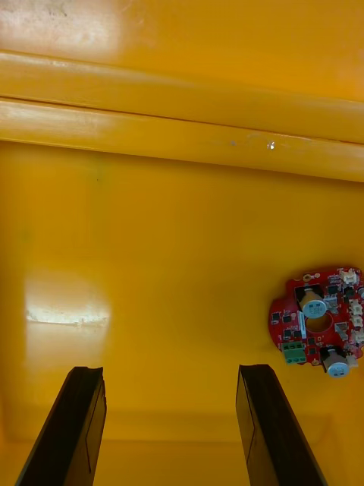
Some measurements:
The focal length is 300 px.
- If the photo were rotated a quarter turn counterclockwise, would the circuit board @ (337,302) end up nearer the top or bottom?
- Top
- After spinning the image a half circle, would the circuit board @ (337,302) lie left or right of centre?
- Left
